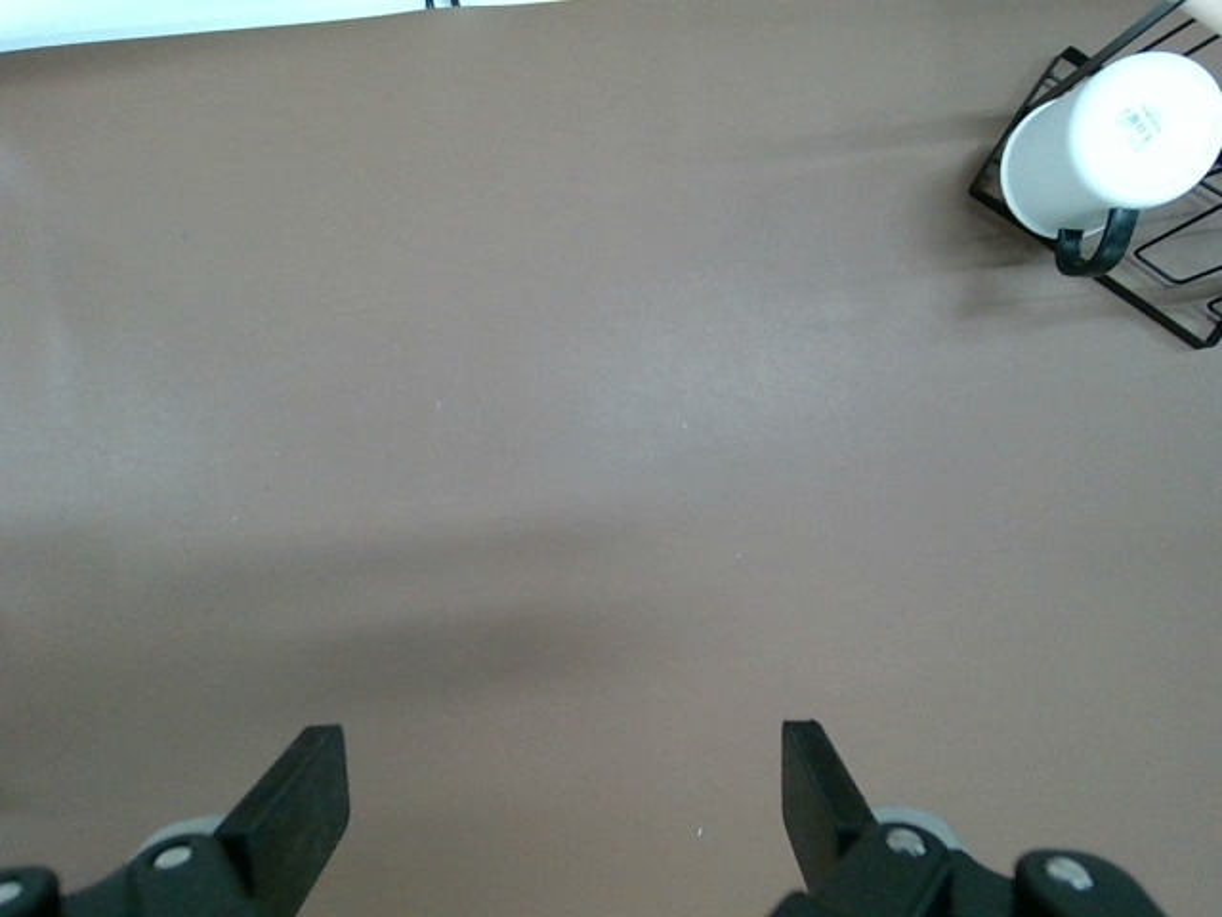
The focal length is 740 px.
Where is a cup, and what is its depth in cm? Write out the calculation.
Pixel: (1117, 148)
Endpoints: (1061, 98), (1165, 202)
Apparent size = sqrt((1165 - 1061)^2 + (202 - 98)^2) = 147 px
Real size ≈ 8.8 cm
Distance = focal length * real size / apparent size = 740 * 8.8 / 147 = 44.3 cm
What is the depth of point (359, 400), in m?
0.57
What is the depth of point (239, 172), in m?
0.57
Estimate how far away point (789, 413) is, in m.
0.57
